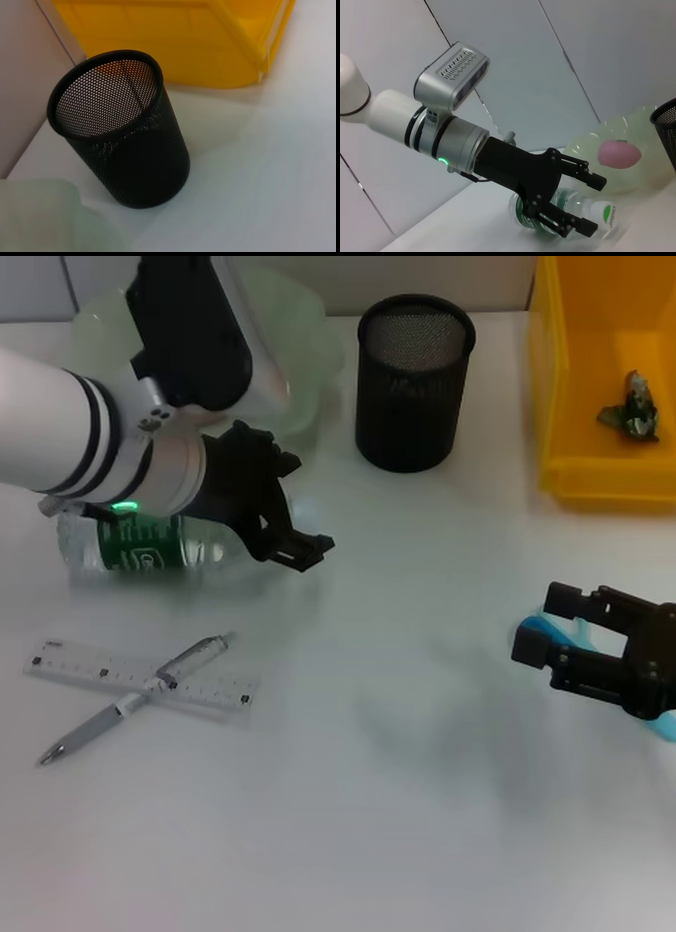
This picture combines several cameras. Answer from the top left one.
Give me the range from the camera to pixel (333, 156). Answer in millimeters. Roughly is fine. 260 mm
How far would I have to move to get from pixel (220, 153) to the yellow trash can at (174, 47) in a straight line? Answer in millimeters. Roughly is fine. 106 mm
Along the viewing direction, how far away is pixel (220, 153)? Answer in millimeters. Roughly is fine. 288 mm
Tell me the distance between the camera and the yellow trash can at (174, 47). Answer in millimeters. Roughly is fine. 303 mm
